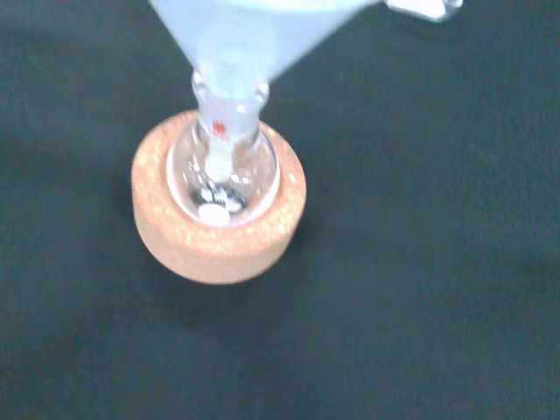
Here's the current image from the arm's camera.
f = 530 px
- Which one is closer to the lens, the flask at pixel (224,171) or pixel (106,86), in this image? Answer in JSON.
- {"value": "flask at pixel (224,171)"}
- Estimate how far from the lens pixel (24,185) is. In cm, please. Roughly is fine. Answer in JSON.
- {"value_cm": 25}
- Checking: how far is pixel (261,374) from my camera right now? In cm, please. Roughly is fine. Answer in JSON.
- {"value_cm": 23}
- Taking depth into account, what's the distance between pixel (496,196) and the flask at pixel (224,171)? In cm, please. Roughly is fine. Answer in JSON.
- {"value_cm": 17}
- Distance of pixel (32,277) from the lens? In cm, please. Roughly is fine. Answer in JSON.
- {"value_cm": 23}
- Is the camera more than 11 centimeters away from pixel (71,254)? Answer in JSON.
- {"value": true}
